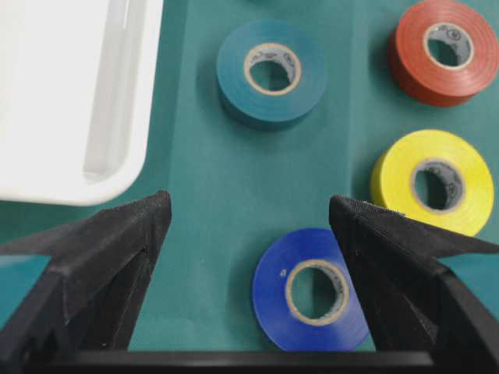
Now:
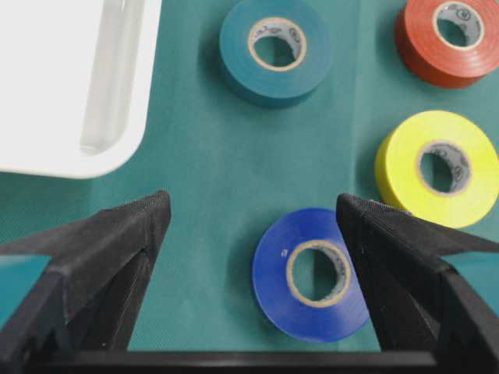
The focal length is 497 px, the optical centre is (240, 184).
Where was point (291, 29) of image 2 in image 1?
[285, 54]
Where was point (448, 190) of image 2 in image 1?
[443, 207]
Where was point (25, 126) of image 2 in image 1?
[30, 153]
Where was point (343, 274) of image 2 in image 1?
[341, 292]
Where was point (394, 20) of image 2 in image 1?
[386, 43]
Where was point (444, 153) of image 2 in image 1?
[438, 171]
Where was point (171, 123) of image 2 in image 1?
[171, 147]
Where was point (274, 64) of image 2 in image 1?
[269, 88]
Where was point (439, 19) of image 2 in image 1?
[429, 40]
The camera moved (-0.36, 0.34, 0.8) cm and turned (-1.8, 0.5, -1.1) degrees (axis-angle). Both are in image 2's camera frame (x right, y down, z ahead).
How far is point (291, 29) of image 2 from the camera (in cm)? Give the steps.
In image 1: (285, 54)
Lens distortion: small
With the camera's turn undone = (285, 54) rotated by (1.8, -0.5, 1.1) degrees = (284, 38)
Shift in y = 38 - 29 = 9 px, too small to triangulate
Depth by eye: about 31.6 cm
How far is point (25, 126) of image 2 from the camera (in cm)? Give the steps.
In image 1: (30, 153)
Lens distortion: small
With the camera's turn undone = (30, 153) rotated by (1.8, -0.5, 1.1) degrees = (25, 133)
Shift in y = 133 - 126 = 7 px, too small to triangulate
Depth by eye: about 29.3 cm
